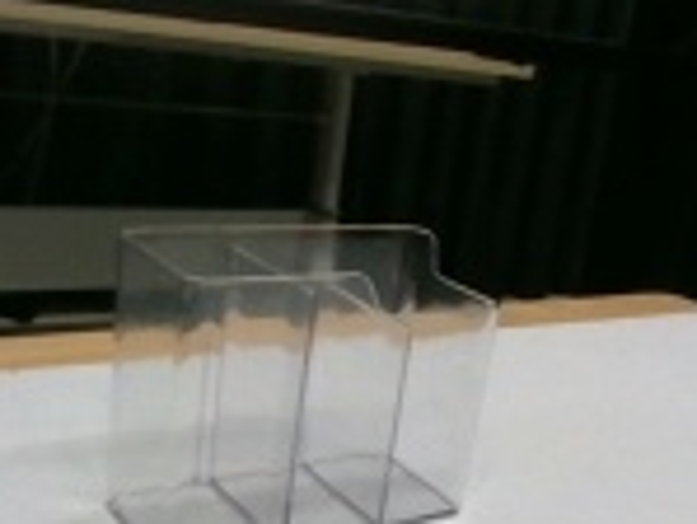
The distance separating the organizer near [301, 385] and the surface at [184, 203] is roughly 6.2 feet.
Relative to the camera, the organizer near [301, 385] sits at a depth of 1.1 feet.
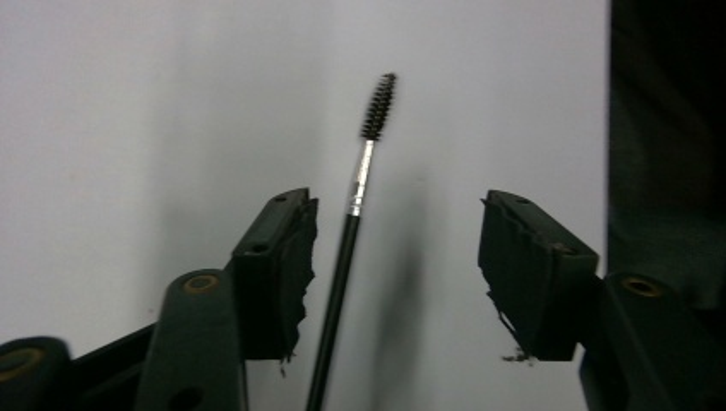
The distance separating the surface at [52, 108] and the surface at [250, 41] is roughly 0.3 feet.
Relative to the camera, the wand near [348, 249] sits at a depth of 0.5 feet.
